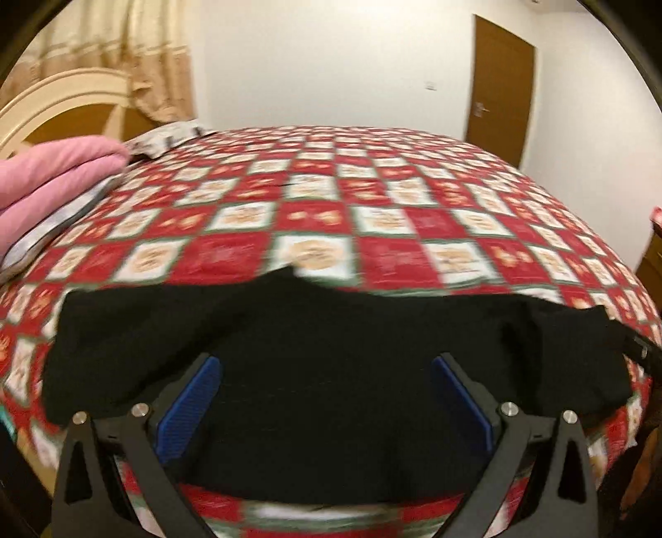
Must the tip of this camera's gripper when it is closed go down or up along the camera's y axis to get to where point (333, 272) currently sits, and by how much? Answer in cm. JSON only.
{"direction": "up", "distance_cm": 4.4}

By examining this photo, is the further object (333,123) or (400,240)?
(333,123)

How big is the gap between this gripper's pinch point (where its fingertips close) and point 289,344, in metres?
0.048

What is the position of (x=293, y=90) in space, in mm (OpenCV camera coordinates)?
(-263, -1624, 1686)

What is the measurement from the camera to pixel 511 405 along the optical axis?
61 mm

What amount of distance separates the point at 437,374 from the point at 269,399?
0.326 ft

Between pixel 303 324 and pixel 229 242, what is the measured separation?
0.479ft

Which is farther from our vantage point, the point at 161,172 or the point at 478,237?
the point at 161,172

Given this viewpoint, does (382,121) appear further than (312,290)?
Yes

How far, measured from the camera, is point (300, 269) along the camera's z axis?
236mm

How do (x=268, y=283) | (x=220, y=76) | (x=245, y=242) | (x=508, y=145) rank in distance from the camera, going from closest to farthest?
1. (x=268, y=283)
2. (x=245, y=242)
3. (x=220, y=76)
4. (x=508, y=145)

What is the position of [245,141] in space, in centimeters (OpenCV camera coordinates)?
(-29.7, -53.5, 82.0)

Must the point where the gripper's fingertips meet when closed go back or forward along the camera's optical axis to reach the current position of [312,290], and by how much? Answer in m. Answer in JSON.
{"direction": "forward", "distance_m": 0.059}

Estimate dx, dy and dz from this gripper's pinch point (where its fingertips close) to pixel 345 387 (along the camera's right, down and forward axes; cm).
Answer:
(1.4, 3.2, 2.0)

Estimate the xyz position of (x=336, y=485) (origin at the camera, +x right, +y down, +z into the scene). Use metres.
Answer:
(0.007, 0.114, 0.109)

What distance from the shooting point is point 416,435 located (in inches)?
5.00

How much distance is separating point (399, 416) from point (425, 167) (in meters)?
0.589

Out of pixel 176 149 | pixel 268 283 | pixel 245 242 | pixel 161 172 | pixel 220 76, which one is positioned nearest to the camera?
pixel 268 283

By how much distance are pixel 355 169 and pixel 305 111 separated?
5.877 feet

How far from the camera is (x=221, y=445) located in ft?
0.389

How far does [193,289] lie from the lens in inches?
7.35

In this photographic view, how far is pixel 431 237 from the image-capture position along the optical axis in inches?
12.06

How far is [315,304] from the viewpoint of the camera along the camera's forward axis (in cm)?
19.3

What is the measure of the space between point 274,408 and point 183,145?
1187 mm

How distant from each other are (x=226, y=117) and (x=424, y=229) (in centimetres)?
222.9

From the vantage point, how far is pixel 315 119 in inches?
73.77

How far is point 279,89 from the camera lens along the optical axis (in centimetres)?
166.7
